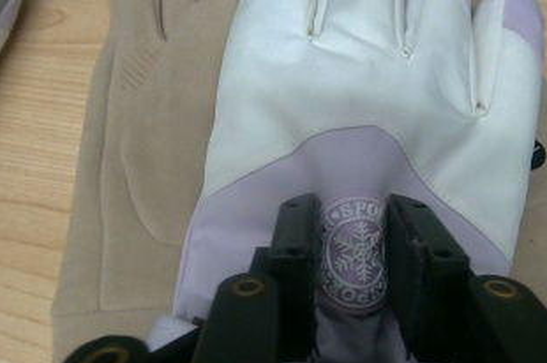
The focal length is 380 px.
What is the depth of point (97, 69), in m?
0.175
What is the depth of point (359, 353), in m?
0.096
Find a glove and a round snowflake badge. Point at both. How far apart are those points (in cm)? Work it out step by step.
Glove: pixel (380, 92), depth ≈ 11.5 cm
Round snowflake badge: pixel (352, 268), depth ≈ 9.7 cm
Gap across the image ≈ 5.2 cm
Depth gap = 11.5 - 9.7 = 1.8 cm
Straight-line distance = √(gap across the image² + depth gap²) = √(5.2² + 1.8²) = 5.5 cm
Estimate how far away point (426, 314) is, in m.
0.076
